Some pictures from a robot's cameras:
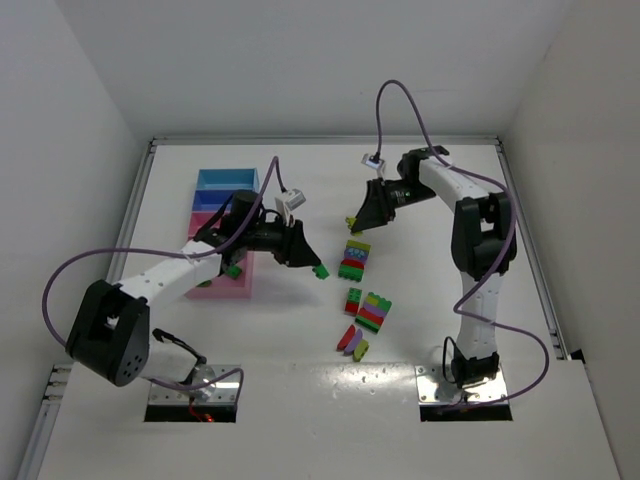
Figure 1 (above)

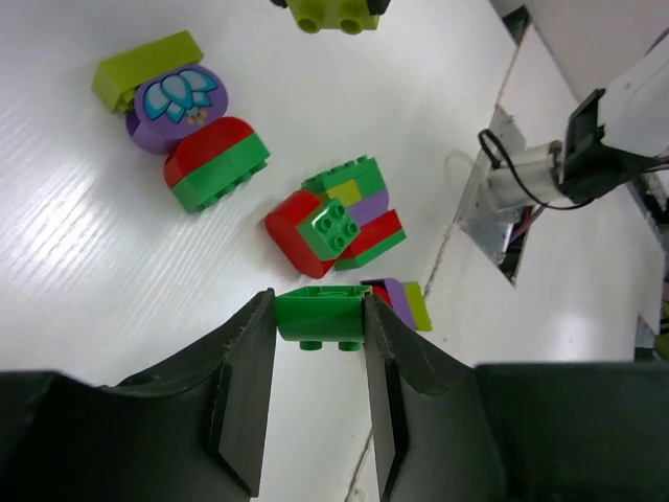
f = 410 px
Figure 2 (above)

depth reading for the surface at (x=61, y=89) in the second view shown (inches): 9.6
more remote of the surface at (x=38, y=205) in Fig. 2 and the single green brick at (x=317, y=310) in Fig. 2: surface at (x=38, y=205) in Fig. 2
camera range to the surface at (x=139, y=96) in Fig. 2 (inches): 9.5
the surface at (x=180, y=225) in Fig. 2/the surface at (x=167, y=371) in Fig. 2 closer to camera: surface at (x=167, y=371) in Fig. 2
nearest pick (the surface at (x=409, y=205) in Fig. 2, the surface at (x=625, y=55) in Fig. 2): surface at (x=409, y=205) in Fig. 2
